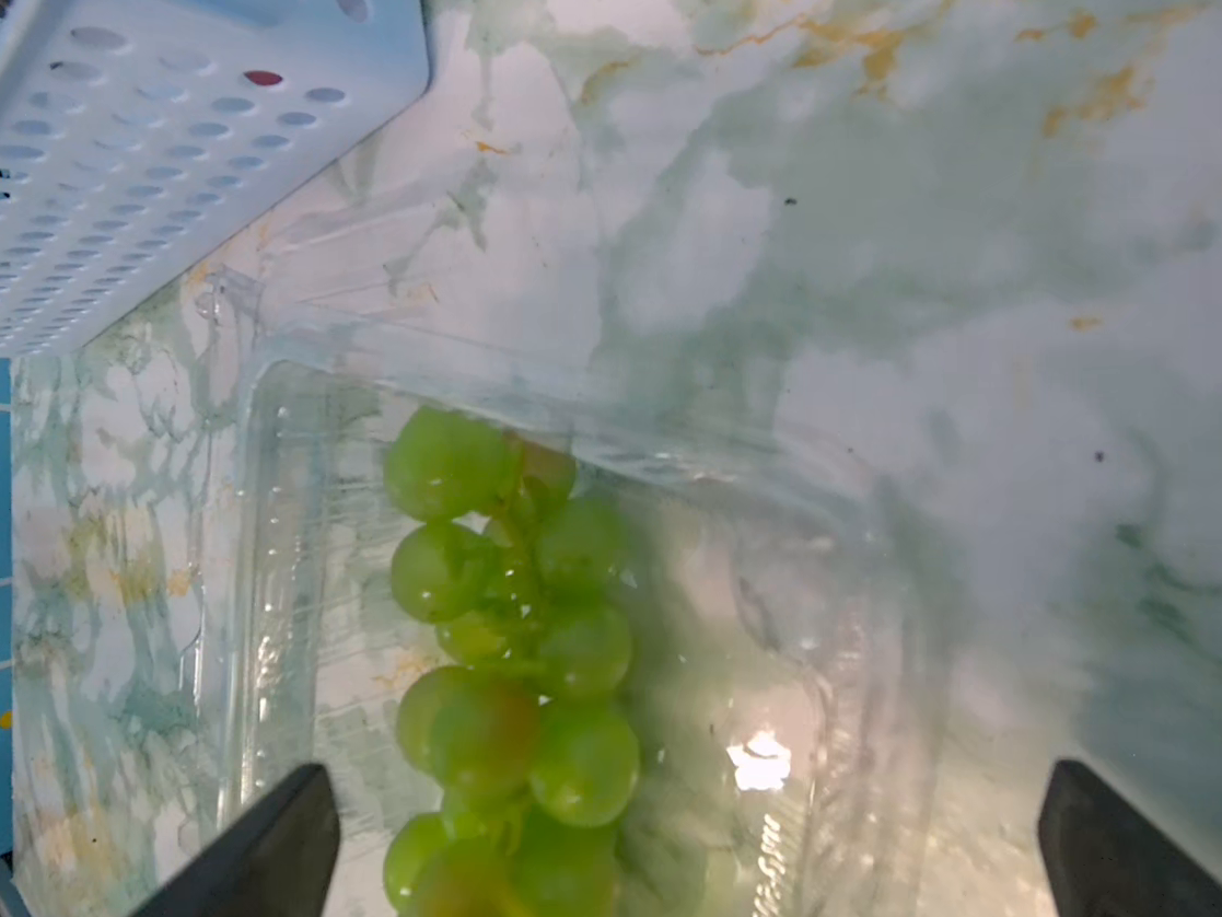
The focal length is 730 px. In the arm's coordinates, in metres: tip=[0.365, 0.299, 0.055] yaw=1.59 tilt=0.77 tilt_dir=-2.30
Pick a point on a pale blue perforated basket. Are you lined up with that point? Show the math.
Pale blue perforated basket: pixel (124, 118)
Where the gripper would land if lowered straight down: (812, 702)
Offset right in the image ≈ -0.154 m
Offset up in the image ≈ 0.113 m
Image right, in the arm's axes = (cos(yaw), sin(yaw)) = (cos(1.59), sin(1.59)) = (-0.019, 1.000)
Image up, in the arm's axes = (-sin(yaw), cos(yaw)) = (-1.000, -0.019)
Move = offset right × image right + offset up × image up = -0.154 × (-0.019, 1.000) + 0.113 × (-1.000, -0.019) = (-0.110, -0.156) m
Target = tip + move = (0.365, 0.299) + (-0.110, -0.156) = (0.255, 0.143) m
Length of the move = √((-0.110)² + (-0.156)²) = 0.191 m
Lined up (within 0.02 m)? 0.191 ≥ 0.02, so no
